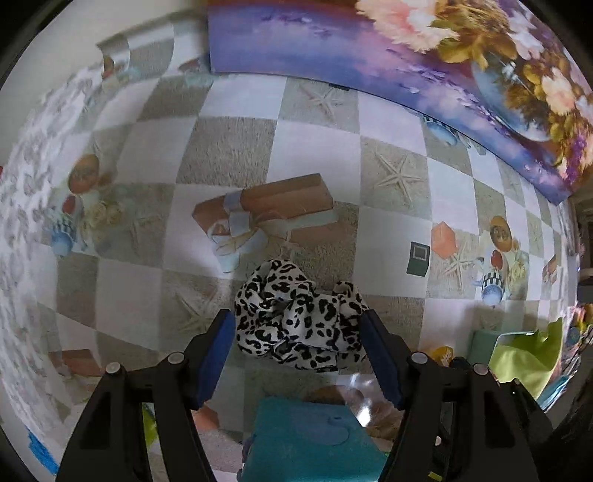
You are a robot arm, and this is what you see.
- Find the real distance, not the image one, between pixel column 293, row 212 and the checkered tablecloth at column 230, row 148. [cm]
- ~6.9cm
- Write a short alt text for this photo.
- A black-and-white leopard-print scrunchie lies between two gripper fingers on a checkered, beach-themed tablecloth.
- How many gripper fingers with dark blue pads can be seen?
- There are two gripper fingers with dark blue pads.
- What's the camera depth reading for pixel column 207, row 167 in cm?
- ~14.8cm
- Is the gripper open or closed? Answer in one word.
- Open
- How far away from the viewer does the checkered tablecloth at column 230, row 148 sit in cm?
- ~15.1cm
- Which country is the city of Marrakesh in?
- Marrakesh is in Morocco.
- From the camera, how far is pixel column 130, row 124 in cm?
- ~14.3cm
